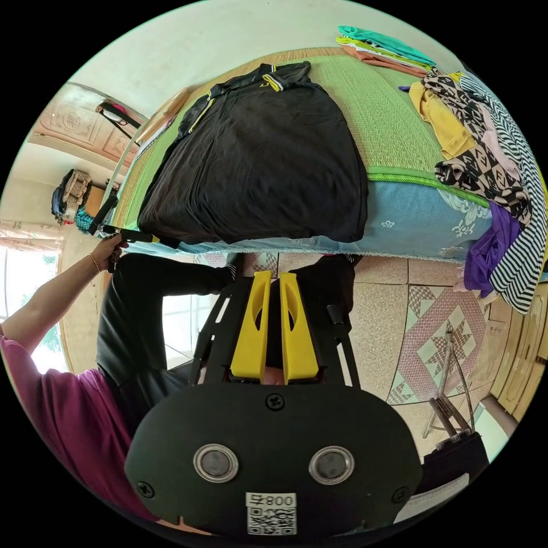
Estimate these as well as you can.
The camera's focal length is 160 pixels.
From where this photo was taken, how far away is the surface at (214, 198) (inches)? It's about 9.3 in away.
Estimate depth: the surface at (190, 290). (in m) Estimated at 0.531 m.
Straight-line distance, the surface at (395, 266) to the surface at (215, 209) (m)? I get 0.650 m.
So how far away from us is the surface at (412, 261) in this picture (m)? That's 0.490 m.
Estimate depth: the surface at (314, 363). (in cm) It's about 6.2 cm away.
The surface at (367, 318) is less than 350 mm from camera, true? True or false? False.
